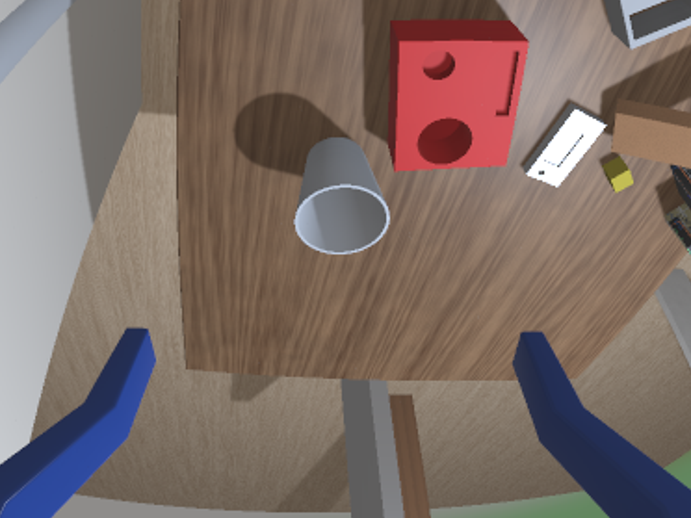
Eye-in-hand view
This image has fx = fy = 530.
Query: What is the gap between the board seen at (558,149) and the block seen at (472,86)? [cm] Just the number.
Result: 6
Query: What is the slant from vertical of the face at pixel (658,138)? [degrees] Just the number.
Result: 57
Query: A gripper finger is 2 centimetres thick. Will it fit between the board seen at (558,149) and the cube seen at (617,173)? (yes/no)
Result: Yes.
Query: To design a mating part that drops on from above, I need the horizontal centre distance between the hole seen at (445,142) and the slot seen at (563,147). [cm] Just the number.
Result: 16
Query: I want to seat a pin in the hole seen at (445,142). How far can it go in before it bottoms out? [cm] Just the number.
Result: 4
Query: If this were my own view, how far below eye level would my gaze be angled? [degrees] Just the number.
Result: 42
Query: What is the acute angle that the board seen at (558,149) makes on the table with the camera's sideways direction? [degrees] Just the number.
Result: 67
